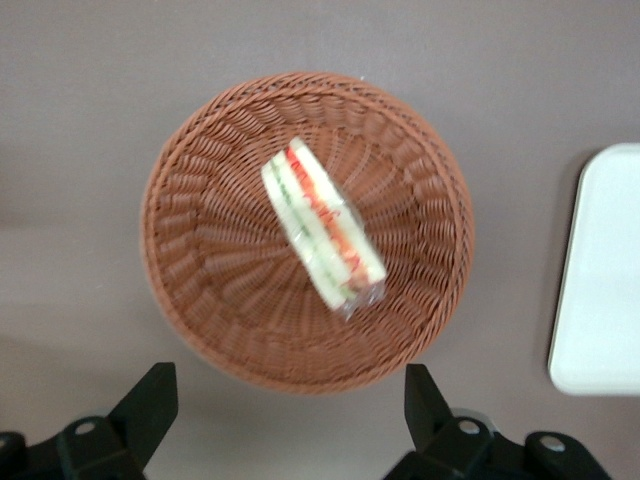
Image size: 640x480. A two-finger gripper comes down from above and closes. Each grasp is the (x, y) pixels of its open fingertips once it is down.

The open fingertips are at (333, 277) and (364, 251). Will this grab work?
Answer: No

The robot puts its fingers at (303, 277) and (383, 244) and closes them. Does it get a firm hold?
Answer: Yes

